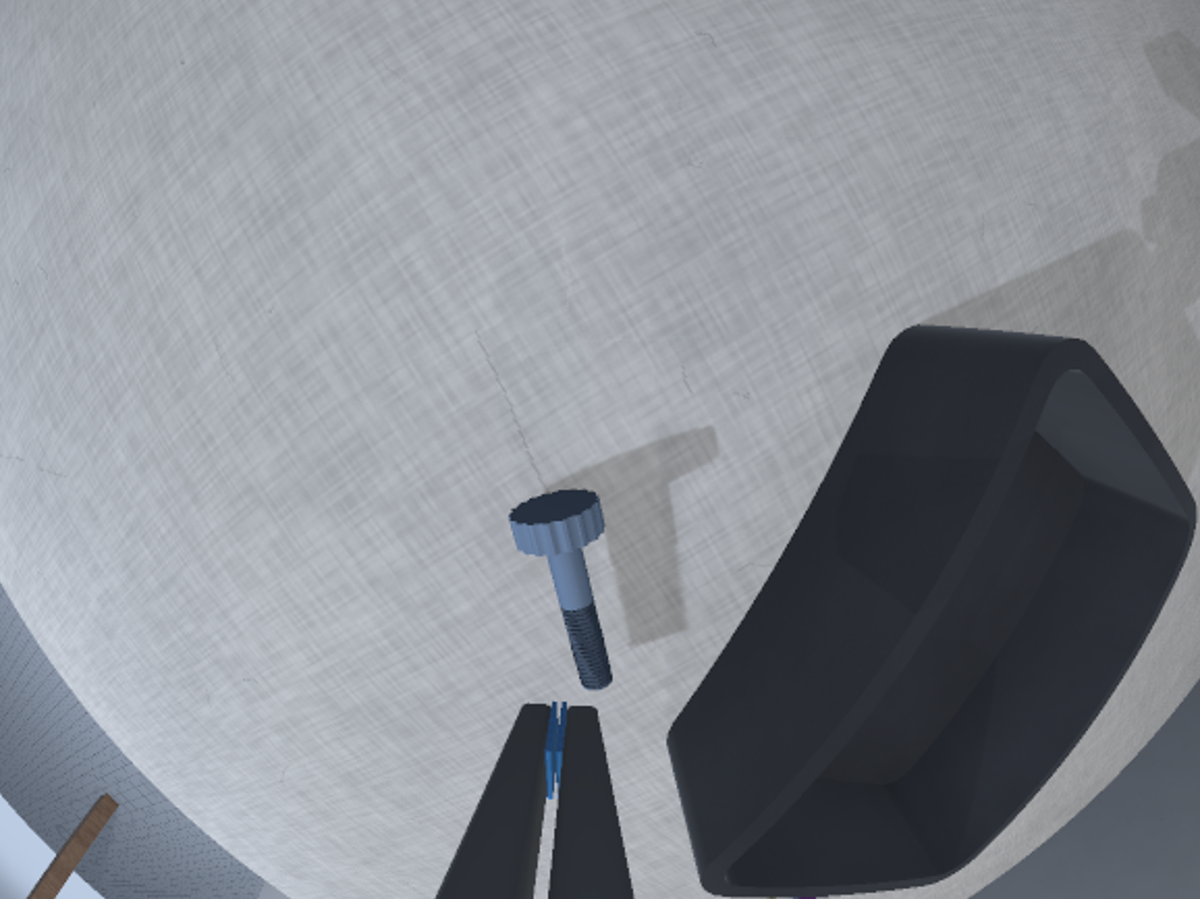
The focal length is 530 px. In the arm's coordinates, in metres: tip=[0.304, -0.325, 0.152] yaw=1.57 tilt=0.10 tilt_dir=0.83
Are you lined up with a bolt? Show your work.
Bolt: at (553, 534)
Spot straight below the gripper: (560, 588)
Gap right in the image ≈ -0.001 m
Gap up in the image ≈ 0.027 m
Image right, in the arm's axes = (cos(yaw), sin(yaw)) = (cos(1.57), sin(1.57)) = (0.001, 1.000)
Image up, in the arm's axes = (-sin(yaw), cos(yaw)) = (-1.000, 0.001)
Move = gap right * image right + gap up * image up = -0.001 * (0.001, 1.000) + 0.027 * (-1.000, 0.001) = (-0.027, -0.001) m
Goal = tip + move = (0.304, -0.325) + (-0.027, -0.001) = (0.277, -0.326) m
Length of the move = sqrt((-0.027)^2 + (-0.001)^2) = 0.027 m
Lined up (within 0.02 m)? 0.027 >= 0.02, so no
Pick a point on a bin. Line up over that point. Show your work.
Bin: at (883, 590)
Spot straight below the gripper: (560, 588)
Gap right in the image ≈ 0.074 m
Gap up in the image ≈ 0.021 m
Image right, in the arm's axes = (cos(yaw), sin(yaw)) = (cos(1.57), sin(1.57)) = (0.001, 1.000)
Image up, in the arm's axes = (-sin(yaw), cos(yaw)) = (-1.000, 0.001)
Move = gap right * image right + gap up * image up = 0.074 * (0.001, 1.000) + 0.021 * (-1.000, 0.001) = (-0.021, 0.074) m
Goal = tip + move = (0.304, -0.325) + (-0.021, 0.074) = (0.283, -0.251) m
Length of the move = sqrt((-0.021)^2 + 0.074^2) = 0.077 m
Lined up already (within 0.02 m)? 0.077 >= 0.02, so no
